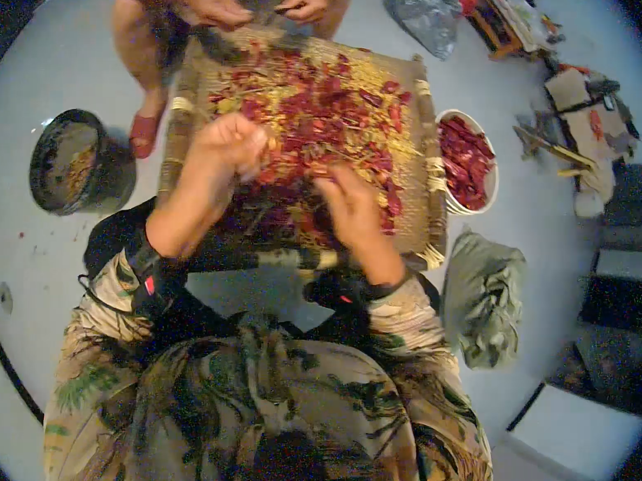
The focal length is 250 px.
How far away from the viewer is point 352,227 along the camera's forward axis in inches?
12.16

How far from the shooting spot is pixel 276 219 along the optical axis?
0.435 meters

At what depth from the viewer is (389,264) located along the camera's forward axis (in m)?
0.324

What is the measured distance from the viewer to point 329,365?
24.5cm

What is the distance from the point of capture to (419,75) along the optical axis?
1.995 ft

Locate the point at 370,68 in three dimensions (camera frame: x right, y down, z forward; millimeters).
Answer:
(137, -452, 548)

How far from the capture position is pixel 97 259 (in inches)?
8.29

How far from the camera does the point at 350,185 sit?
307 millimetres

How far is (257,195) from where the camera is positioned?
1.381 ft

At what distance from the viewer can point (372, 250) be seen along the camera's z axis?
0.314 m
